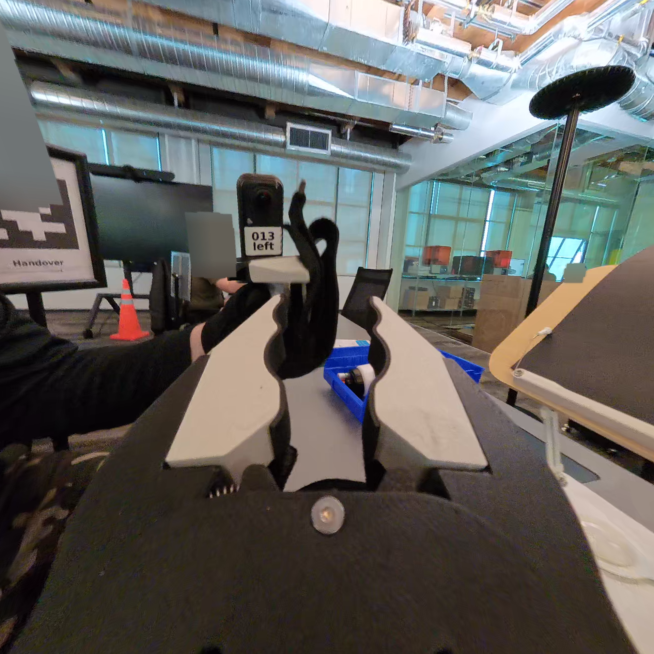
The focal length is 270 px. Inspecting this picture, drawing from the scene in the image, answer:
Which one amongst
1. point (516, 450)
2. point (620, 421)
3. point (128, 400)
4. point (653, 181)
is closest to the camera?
point (516, 450)

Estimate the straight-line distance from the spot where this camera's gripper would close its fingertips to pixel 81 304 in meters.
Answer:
5.827

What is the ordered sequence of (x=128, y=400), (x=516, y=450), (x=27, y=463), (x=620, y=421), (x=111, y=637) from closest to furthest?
(x=111, y=637), (x=516, y=450), (x=620, y=421), (x=128, y=400), (x=27, y=463)

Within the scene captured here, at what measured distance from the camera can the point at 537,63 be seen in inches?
97.12

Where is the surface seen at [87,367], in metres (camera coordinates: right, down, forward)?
(-0.278, 0.046, 0.319)

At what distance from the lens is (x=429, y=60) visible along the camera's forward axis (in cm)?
247.7

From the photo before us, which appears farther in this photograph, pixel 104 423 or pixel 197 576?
pixel 104 423

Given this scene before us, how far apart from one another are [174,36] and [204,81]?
14.50 inches

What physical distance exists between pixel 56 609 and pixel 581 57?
3.665 meters

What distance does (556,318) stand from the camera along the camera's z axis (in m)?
0.398

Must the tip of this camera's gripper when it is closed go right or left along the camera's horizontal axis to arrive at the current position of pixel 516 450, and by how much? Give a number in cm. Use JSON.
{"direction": "right", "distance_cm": 4.4}

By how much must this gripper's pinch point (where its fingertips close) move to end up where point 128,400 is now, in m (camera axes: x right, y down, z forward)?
(-0.220, 0.096, 0.152)

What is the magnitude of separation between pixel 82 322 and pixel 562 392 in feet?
16.795

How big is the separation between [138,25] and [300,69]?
141.1cm

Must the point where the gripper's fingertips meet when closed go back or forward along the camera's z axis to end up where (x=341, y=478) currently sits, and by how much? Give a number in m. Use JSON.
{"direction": "forward", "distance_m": 0.250}

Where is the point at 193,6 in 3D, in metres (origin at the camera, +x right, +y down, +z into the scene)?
(-1.001, -2.406, 2.060)

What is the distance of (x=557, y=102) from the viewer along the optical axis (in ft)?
4.736

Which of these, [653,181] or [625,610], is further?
[653,181]

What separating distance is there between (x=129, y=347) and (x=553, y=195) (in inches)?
80.41

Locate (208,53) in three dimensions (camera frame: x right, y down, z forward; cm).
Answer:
(-109.1, -252.3, 253.6)

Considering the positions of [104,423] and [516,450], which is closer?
[516,450]

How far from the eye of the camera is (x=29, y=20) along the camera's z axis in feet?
7.267

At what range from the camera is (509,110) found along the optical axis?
296.3cm

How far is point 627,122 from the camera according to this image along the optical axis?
8.838ft

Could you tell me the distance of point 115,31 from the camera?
2340mm

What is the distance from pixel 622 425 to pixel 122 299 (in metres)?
4.081

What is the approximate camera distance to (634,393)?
0.896 ft
